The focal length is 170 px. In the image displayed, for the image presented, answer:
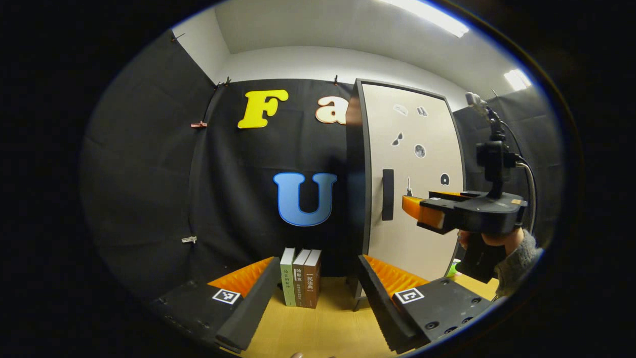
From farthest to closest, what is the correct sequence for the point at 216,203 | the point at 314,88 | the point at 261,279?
1. the point at 314,88
2. the point at 216,203
3. the point at 261,279

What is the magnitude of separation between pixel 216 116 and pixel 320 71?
850 mm

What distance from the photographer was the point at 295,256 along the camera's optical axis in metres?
0.58

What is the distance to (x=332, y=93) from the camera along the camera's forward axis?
967 millimetres

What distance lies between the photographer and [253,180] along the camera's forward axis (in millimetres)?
784

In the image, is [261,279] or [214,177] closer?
[261,279]

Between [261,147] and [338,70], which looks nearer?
[261,147]

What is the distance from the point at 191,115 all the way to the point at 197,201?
50.1 centimetres

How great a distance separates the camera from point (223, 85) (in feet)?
2.53

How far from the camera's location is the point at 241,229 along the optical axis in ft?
2.43

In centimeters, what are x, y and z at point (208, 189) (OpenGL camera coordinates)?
(-56.2, -6.1, -69.4)

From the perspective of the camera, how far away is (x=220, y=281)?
0.263 ft

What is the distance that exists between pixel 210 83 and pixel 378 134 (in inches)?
40.35

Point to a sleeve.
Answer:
[521, 260]

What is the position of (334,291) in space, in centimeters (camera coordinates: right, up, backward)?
(8.0, -61.0, -60.0)

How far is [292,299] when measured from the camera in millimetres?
460

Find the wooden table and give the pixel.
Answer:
[319, 331]

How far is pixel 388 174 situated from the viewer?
14.88 inches

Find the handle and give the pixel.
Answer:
(387, 194)

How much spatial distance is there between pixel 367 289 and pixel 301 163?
0.80m
